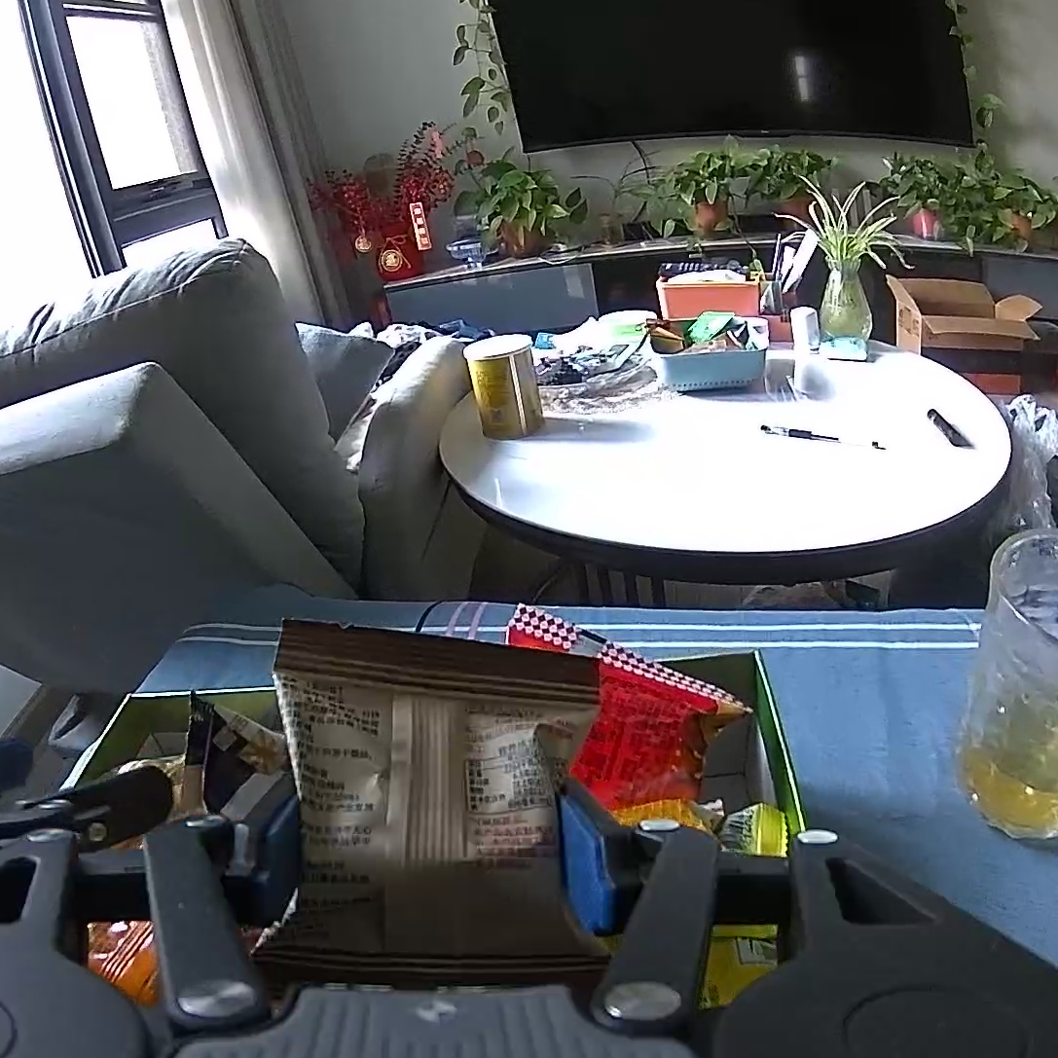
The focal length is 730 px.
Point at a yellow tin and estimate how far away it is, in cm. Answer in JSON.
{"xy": [502, 387], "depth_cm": 85.8}
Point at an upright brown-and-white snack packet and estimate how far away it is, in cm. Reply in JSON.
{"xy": [422, 748], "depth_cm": 12.6}
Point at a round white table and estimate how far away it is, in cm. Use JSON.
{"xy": [714, 495], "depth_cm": 66.7}
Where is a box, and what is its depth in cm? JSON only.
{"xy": [778, 739], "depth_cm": 21.5}
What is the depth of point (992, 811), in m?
0.22
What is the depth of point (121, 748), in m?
0.30
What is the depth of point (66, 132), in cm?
136.7
